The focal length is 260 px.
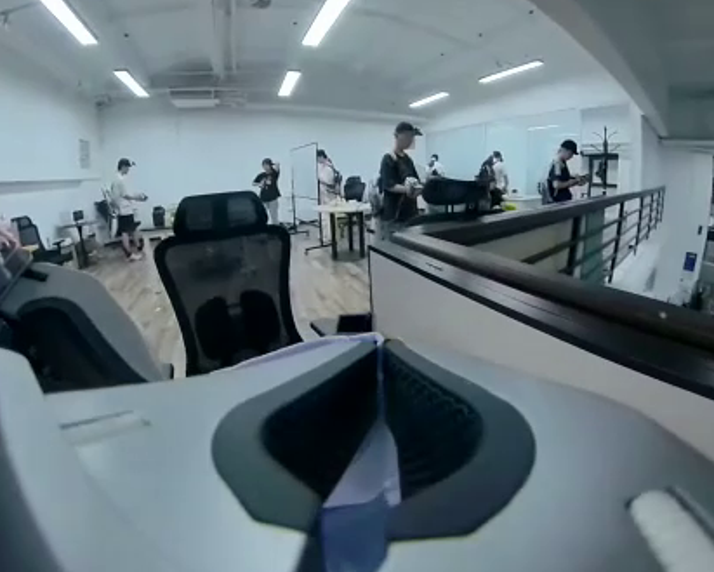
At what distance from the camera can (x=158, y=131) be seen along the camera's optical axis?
4.06 m

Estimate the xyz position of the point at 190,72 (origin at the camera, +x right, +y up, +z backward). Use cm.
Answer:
(-335.3, 376.8, -349.3)

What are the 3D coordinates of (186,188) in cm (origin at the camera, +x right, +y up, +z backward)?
(-350.6, 177.2, -463.1)

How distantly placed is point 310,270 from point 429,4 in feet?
13.07

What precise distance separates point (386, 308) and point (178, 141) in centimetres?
589.7

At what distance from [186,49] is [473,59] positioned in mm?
5324

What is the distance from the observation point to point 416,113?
17.293ft

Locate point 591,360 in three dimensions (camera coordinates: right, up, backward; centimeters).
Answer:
(27.2, -10.7, -25.2)

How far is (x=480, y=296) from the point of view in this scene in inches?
15.58

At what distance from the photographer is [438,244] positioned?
604mm

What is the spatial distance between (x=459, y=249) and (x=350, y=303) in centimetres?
206.8

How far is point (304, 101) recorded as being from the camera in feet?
15.66

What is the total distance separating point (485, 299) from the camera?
0.39m

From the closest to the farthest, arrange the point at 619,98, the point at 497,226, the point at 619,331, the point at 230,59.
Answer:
the point at 619,331
the point at 497,226
the point at 619,98
the point at 230,59

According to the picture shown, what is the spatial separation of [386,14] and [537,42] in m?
2.73

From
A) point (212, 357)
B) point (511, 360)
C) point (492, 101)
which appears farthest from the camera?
point (492, 101)

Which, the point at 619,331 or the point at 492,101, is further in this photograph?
the point at 492,101

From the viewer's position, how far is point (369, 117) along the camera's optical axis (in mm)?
5327

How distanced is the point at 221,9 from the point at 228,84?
2.20m

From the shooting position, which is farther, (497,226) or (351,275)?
(351,275)

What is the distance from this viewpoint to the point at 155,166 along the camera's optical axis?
4.26 metres

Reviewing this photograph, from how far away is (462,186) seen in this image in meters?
0.97

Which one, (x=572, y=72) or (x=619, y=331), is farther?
(x=572, y=72)
